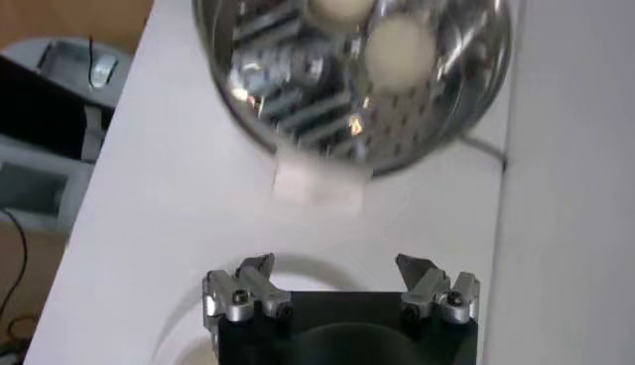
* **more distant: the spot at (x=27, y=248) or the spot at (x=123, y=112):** The spot at (x=27, y=248).
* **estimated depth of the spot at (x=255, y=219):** 45 cm.
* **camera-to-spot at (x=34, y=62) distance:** 92 cm.
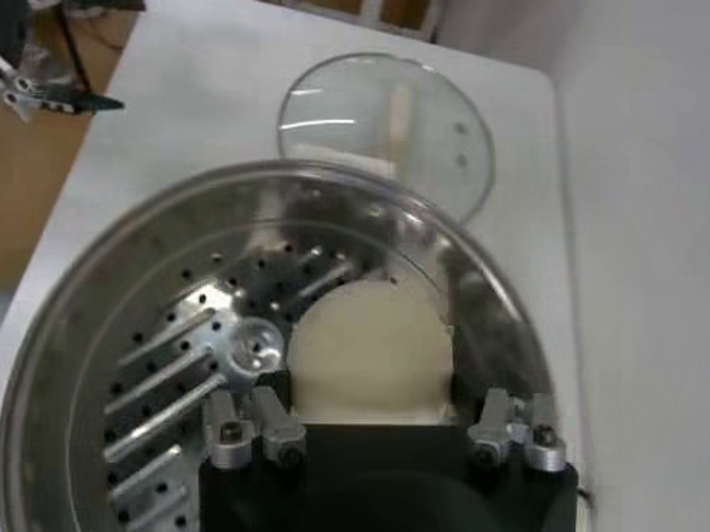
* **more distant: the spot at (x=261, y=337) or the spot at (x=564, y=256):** The spot at (x=564, y=256).
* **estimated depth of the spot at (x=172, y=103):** 58 cm.
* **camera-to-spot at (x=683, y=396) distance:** 39 cm.
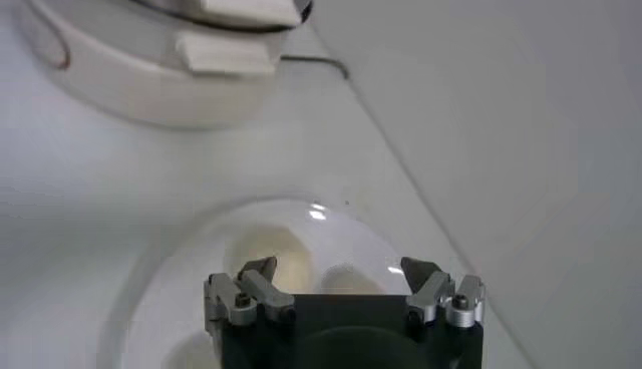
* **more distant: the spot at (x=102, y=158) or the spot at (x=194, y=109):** The spot at (x=194, y=109).
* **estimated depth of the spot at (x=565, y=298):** 37 cm.
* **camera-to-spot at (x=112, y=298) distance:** 26 cm.
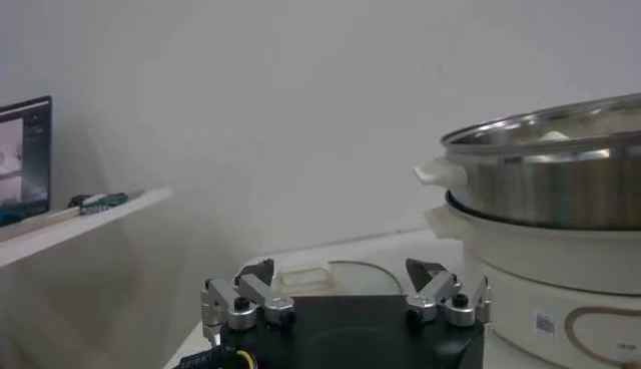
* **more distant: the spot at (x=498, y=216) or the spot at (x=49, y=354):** The spot at (x=49, y=354).
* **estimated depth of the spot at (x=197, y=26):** 67 cm.
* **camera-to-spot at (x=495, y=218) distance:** 31 cm.
